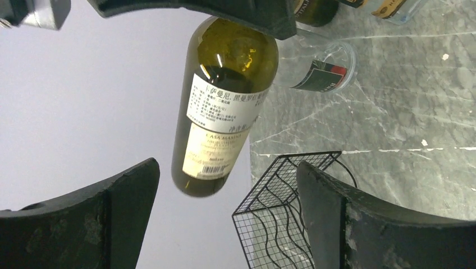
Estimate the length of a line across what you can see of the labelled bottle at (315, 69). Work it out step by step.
True size ≈ 8.6 cm
Edge pixels: (312, 91), (320, 35)
Size in the image = sqrt((320 - 312)^2 + (91 - 35)^2) = 57 px
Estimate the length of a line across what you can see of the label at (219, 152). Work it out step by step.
True size ≈ 5.4 cm
Edge pixels: (187, 146), (237, 156)
Size in the image = sqrt((237 - 187)^2 + (156 - 146)^2) = 51 px
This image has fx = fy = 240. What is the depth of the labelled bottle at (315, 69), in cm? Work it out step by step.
Distance = focal length * true size / size in the image = 240 * 8.6 / 57 = 36.2 cm
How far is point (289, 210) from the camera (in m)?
0.555
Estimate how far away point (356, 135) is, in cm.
41.3
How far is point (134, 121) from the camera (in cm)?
58.3
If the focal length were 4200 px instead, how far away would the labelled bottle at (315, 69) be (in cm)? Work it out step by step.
Distance = focal length * true size / size in the image = 4200 * 8.6 / 57 = 633.7 cm
